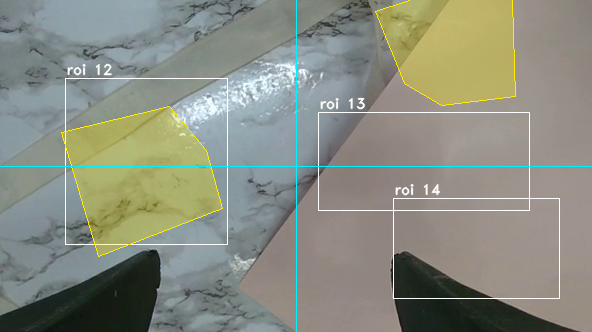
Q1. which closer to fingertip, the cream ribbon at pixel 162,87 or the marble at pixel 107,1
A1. The cream ribbon

